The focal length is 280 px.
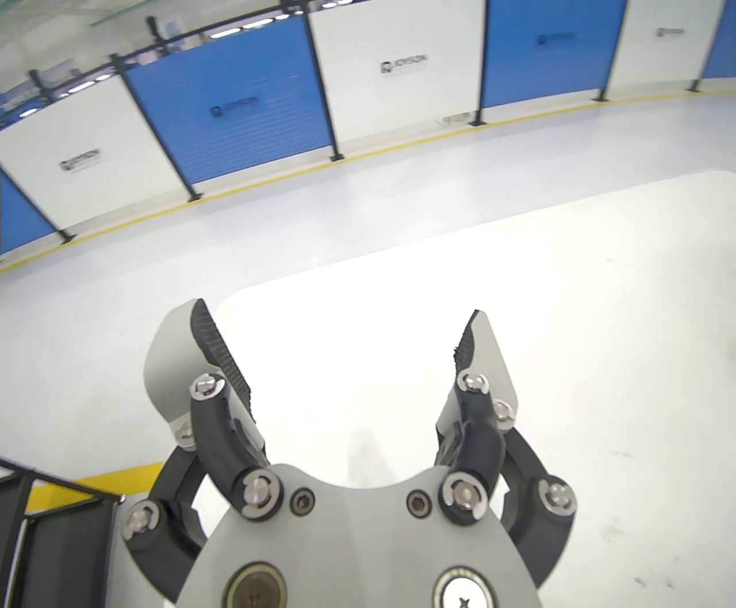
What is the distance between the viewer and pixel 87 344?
1.472 metres

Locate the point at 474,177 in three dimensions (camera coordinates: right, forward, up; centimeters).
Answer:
(83.4, 194.6, 96.0)

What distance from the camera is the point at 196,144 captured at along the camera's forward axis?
7.621 ft

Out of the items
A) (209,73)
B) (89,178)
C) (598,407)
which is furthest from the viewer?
(89,178)

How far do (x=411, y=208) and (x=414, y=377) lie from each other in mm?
1734

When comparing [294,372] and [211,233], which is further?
[211,233]

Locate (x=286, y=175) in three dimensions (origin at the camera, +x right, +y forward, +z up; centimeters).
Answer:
(-67.8, 255.4, 127.0)

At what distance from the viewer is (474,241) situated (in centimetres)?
42.7

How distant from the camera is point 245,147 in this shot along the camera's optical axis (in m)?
2.425

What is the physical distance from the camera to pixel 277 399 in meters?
0.308

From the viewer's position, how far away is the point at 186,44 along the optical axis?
6.550ft

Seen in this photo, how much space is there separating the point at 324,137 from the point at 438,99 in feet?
3.604

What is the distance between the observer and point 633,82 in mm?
2476

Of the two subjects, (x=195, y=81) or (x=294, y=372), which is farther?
(x=195, y=81)

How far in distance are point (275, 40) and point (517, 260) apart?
8.720ft

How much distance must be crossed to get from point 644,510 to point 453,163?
7.923 feet

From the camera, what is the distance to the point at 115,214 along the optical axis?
2.529 metres

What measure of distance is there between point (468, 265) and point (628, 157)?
2.485 metres

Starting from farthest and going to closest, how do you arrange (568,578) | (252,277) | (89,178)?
(89,178)
(252,277)
(568,578)

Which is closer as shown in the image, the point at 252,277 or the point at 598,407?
the point at 598,407

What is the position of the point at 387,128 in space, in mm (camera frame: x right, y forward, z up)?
(279, 2543, 1724)

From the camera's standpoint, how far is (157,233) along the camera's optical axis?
2.232 m

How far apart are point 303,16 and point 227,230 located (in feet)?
5.488
